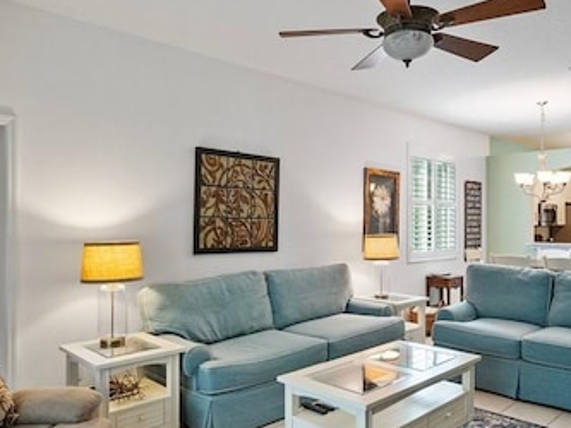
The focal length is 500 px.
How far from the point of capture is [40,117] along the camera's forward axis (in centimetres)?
344

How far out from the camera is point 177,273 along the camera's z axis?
162 inches

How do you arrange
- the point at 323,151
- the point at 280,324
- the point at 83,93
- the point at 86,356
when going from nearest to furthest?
the point at 86,356, the point at 83,93, the point at 280,324, the point at 323,151

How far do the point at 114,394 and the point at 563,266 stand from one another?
448 cm

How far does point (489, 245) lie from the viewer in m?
7.75

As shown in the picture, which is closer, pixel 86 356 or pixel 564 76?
pixel 86 356

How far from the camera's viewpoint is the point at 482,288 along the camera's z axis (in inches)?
180

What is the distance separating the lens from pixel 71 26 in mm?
3582

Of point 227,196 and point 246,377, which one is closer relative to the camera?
point 246,377

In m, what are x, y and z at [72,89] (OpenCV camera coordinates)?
(-1.44, -0.85, 3.59)

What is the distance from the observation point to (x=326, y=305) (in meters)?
4.68

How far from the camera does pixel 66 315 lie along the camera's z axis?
354 cm

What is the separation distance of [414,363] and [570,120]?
487cm

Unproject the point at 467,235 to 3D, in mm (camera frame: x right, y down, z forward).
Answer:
(2764, 328, 7299)

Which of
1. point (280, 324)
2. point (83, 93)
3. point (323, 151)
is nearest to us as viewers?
point (83, 93)

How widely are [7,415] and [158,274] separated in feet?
5.34

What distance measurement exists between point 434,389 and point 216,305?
5.61ft

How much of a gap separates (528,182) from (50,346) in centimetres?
537

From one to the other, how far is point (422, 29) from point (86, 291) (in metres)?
2.80

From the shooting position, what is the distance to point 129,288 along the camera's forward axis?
12.8 feet

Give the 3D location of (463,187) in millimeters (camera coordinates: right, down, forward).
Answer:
(2688, -394, 7245)

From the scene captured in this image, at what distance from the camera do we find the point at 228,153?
4.40 metres
